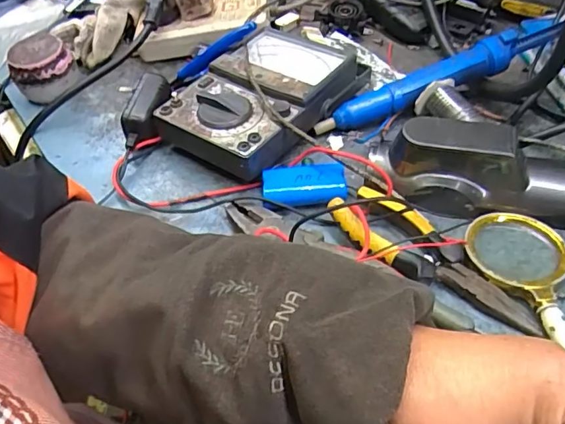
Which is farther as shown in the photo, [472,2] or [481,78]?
[472,2]

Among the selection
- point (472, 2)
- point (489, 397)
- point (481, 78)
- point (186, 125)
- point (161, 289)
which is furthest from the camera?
point (472, 2)

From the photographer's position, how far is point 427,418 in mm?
216

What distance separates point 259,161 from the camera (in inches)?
16.16

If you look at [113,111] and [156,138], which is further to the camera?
[113,111]

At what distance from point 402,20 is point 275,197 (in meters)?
0.285

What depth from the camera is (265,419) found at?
242 millimetres

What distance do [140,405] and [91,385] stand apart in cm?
3.2

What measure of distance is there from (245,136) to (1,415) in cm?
27.0

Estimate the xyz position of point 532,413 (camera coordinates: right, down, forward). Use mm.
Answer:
(100, 80, 208)

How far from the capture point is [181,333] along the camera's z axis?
0.253 meters

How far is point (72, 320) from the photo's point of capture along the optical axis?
0.277m

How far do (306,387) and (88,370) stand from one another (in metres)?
0.133

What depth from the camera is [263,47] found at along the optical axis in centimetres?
50.8

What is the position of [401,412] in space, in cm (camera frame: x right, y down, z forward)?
(5.1, 8.5, 22.1)

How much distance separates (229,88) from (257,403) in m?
0.306

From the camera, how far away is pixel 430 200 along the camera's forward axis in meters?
0.401

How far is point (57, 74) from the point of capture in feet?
1.677

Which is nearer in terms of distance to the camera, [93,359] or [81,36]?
[93,359]

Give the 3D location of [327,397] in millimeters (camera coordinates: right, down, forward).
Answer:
(19, 79, 221)

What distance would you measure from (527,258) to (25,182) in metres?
0.329

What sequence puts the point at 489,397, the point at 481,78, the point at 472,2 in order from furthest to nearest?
the point at 472,2, the point at 481,78, the point at 489,397

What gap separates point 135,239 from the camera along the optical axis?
0.299 m
